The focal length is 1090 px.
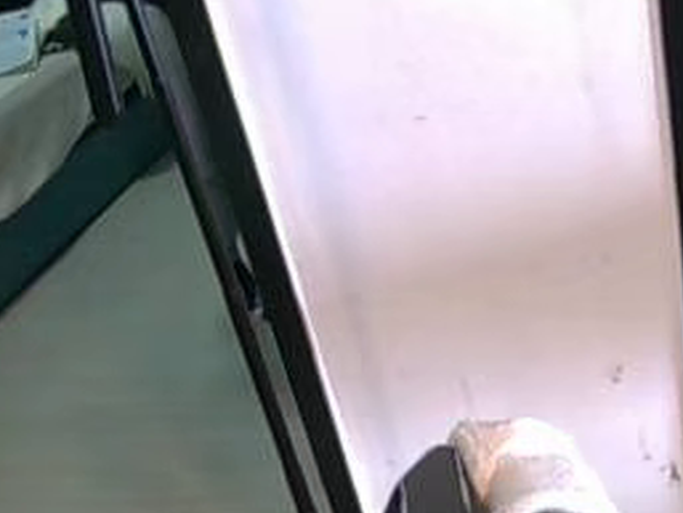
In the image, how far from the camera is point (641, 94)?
79.3cm

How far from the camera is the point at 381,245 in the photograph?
913 mm

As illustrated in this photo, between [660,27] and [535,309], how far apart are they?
0.25 metres

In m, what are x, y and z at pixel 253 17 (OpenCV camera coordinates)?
(-0.067, -0.184, 0.855)

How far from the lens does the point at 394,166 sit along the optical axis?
876mm

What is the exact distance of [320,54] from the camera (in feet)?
2.80

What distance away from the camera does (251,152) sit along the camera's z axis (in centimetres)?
90.4

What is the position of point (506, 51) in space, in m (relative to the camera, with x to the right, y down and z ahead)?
(0.122, -0.152, 0.809)

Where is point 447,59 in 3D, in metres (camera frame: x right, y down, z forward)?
(0.080, -0.148, 0.825)

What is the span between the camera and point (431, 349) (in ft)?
3.11

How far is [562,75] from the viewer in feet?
2.64

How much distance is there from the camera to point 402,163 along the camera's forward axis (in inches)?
34.45

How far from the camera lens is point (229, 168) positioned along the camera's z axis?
91.4cm
